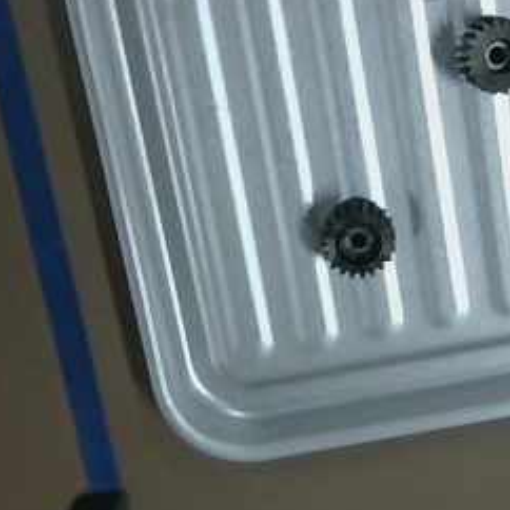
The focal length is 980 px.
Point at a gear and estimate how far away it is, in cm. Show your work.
Pixel: (498, 49)
Opposite edges: (496, 15), (496, 91)
Span in pixels = 91 - 15 = 76 px
Physical span: about 2.1 cm
Depth = focal length * physical span / span in pixels = 980 * 2.1 / 76 = 27.1 cm
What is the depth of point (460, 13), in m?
0.281
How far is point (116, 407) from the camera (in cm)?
30.2
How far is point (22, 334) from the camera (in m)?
0.295
